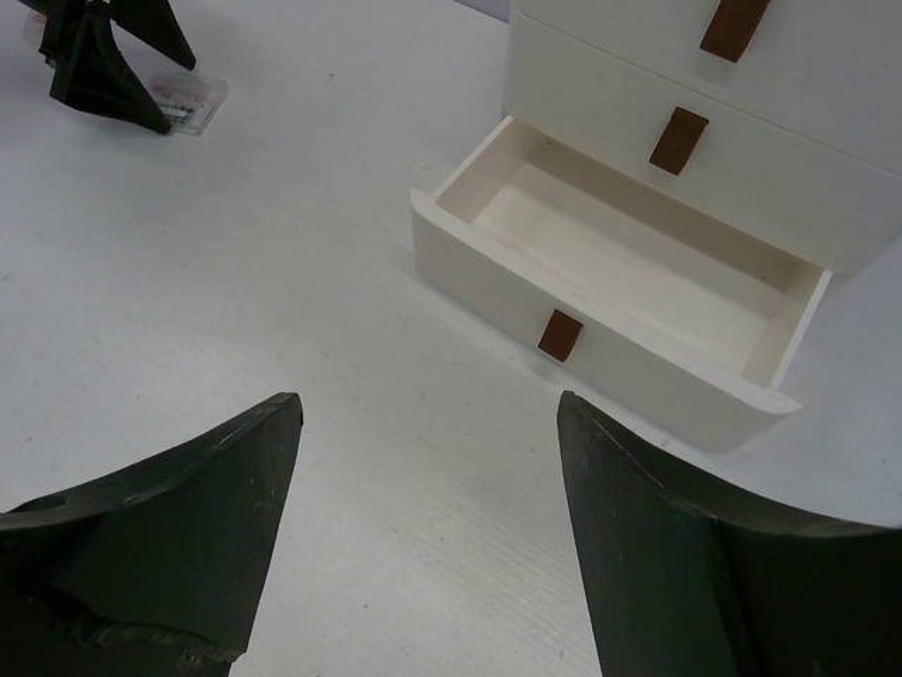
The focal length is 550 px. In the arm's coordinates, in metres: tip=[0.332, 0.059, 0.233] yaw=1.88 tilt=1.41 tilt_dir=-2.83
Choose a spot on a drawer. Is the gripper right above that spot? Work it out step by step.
Drawer: pixel (694, 310)
Going straight down, the gripper lands at: (435, 550)
Offset right in the picture ≈ 0.189 m
Offset up in the picture ≈ 0.167 m
Picture right, in the arm's axes = (cos(yaw), sin(yaw)) = (cos(1.88), sin(1.88)) = (-0.304, 0.953)
Picture up, in the arm's axes = (-sin(yaw), cos(yaw)) = (-0.953, -0.304)
Move = offset right * picture right + offset up * picture up = 0.189 * (-0.304, 0.953) + 0.167 * (-0.953, -0.304) = (-0.217, 0.129) m
Goal = tip + move = (0.332, 0.059) + (-0.217, 0.129) = (0.115, 0.188) m
Distance to move = sqrt((-0.217)^2 + 0.129^2) = 0.252 m
Lined up (within 0.02 m)? 0.252 >= 0.02, so no
